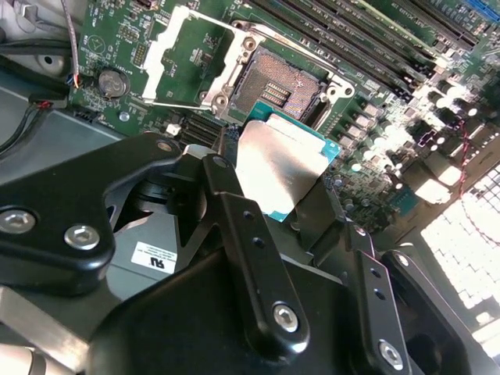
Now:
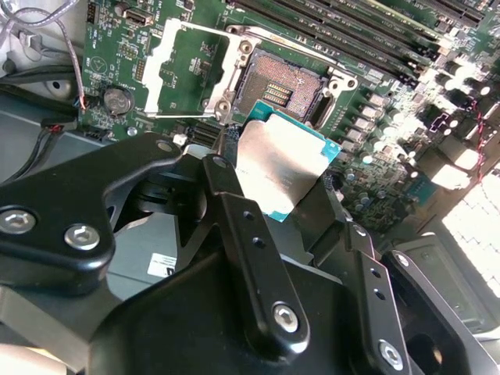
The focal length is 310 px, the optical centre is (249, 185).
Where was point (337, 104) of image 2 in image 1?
[332, 110]
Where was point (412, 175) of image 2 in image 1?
[396, 186]
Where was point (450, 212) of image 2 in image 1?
[429, 226]
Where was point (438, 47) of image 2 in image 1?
[434, 65]
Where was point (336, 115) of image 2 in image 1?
[330, 121]
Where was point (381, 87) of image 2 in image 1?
[376, 98]
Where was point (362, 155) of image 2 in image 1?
[351, 162]
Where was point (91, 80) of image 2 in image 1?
[87, 59]
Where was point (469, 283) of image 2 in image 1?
[441, 293]
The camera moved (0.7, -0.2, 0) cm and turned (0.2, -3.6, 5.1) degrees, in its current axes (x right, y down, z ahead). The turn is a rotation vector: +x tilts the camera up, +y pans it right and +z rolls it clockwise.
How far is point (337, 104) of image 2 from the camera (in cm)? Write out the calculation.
Same point in image 1: (332, 110)
Lens distortion: small
Corrected for the turn = (332, 110) rotated by (-0.2, 3.6, -5.1) degrees = (346, 102)
Shift in x = 346 − 337 = 9 px, too small to triangulate
Depth ≈ 23.9 cm
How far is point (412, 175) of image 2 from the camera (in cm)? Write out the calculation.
Same point in image 1: (396, 186)
Lens distortion: small
Corrected for the turn = (396, 186) rotated by (-0.2, 3.6, -5.1) degrees = (420, 173)
Shift in x = 420 − 412 = 8 px, too small to triangulate
Depth ≈ 26.1 cm
